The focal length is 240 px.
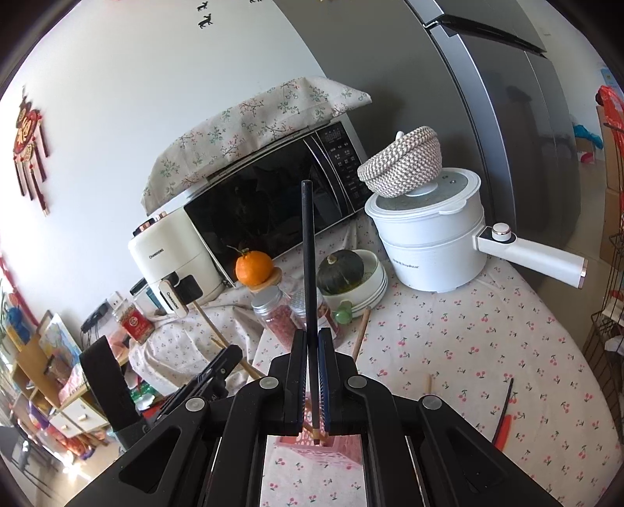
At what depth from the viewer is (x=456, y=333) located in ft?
1.090

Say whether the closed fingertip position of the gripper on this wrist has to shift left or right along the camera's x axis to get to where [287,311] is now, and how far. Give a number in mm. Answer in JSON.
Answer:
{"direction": "left", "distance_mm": 47}

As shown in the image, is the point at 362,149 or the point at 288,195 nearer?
the point at 288,195

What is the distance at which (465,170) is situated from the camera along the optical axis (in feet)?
1.227

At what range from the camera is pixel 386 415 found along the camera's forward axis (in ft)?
0.198

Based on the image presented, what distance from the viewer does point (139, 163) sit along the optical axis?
2.187 feet

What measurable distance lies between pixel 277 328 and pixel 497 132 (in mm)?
575

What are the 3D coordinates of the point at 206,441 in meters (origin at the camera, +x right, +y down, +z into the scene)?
(-0.035, 0.054, 0.058)

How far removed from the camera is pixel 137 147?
2.098 feet

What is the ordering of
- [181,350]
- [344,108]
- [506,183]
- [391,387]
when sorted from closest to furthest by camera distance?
[391,387], [506,183], [344,108], [181,350]

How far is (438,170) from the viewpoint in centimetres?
35.0

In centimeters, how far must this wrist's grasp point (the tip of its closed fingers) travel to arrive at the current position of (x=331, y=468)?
25.6

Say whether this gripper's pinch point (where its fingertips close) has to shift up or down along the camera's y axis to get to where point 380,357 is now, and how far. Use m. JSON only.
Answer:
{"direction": "down", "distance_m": 0.102}

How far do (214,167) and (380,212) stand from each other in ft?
1.189

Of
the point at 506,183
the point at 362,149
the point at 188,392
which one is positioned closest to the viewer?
the point at 188,392

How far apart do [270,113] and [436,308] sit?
540 mm

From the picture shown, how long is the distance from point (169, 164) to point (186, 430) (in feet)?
1.809

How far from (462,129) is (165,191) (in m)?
0.666

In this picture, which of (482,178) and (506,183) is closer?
(506,183)

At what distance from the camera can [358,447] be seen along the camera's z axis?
0.240 metres

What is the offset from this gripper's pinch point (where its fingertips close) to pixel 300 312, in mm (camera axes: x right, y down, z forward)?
(-23, 28, 265)

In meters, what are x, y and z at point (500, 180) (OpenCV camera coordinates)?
(0.398, -0.200, 0.369)

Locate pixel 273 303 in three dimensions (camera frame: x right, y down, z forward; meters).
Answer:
(-0.067, 0.048, 0.393)

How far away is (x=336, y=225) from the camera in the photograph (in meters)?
0.670

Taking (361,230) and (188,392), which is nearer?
(188,392)

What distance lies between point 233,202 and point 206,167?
0.110 meters

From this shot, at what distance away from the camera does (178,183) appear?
0.435m
